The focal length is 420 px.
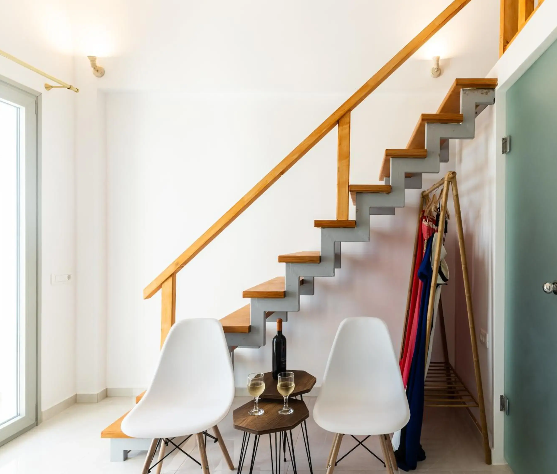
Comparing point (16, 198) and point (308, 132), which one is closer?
point (16, 198)

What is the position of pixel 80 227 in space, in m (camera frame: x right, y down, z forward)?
(-1.69, -0.08, 3.53)

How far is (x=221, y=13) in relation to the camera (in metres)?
3.50

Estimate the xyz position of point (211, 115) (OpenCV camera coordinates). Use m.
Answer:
(-0.58, -1.05, 3.61)

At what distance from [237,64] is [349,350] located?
2510 mm

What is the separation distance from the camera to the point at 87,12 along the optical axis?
3.48 meters

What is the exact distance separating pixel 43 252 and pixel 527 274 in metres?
3.23

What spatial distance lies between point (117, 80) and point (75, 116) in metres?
0.47

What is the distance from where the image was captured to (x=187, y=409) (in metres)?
2.13

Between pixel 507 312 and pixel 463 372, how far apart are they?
3.53 feet

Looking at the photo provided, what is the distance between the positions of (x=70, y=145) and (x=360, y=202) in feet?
8.07

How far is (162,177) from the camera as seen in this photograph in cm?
363

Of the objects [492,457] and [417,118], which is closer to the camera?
[492,457]

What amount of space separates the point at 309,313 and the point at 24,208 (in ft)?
7.69

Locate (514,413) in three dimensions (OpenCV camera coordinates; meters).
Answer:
(1.30, 0.97, 2.32)

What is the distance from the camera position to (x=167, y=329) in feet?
8.51

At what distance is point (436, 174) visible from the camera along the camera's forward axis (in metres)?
3.46

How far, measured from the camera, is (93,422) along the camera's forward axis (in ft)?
10.1

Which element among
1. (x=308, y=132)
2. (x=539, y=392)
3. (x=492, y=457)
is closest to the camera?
(x=539, y=392)

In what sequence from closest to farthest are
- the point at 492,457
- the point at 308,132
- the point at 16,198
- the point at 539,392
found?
1. the point at 539,392
2. the point at 492,457
3. the point at 16,198
4. the point at 308,132

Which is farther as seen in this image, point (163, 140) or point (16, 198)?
point (163, 140)

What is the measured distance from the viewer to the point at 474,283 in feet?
9.80

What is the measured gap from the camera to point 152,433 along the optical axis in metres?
1.88
